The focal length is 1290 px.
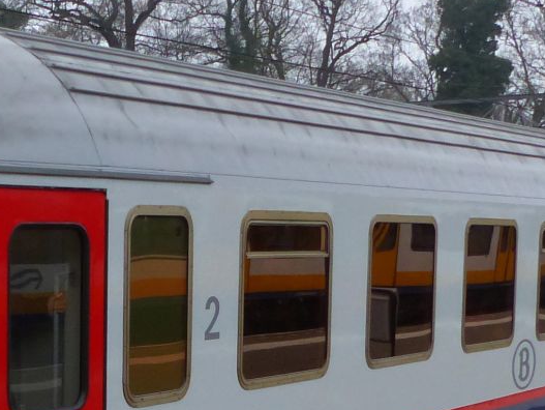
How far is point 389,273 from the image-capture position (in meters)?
8.02

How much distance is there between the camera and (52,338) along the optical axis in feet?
17.6

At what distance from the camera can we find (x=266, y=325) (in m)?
6.80

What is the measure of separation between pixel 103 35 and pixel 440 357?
86.5ft

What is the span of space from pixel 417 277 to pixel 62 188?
3523 millimetres

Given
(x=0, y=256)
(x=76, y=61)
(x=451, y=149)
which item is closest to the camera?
(x=0, y=256)

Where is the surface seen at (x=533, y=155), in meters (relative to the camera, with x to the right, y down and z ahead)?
(2.15, -0.40, 10.64)

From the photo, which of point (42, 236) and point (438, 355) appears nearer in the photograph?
point (42, 236)

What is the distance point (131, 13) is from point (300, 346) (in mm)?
28270

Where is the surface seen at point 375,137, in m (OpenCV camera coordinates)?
(0.66, -0.43, 8.25)

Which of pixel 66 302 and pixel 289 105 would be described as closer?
pixel 66 302

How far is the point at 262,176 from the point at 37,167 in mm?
1786

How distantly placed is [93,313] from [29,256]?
0.43 meters

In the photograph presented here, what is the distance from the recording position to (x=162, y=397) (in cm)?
597

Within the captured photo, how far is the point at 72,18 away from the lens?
3247cm

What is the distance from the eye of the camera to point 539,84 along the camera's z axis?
47711mm

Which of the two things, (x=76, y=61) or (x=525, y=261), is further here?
(x=525, y=261)

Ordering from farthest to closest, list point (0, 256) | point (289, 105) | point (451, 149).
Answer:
point (451, 149)
point (289, 105)
point (0, 256)

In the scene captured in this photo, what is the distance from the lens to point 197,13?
3597cm

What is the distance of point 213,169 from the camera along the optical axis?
21.1 ft

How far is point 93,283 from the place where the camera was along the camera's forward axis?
551 centimetres

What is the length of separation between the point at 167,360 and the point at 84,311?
2.25 ft

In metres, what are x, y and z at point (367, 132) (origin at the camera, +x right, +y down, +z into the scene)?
(0.60, -0.46, 8.21)
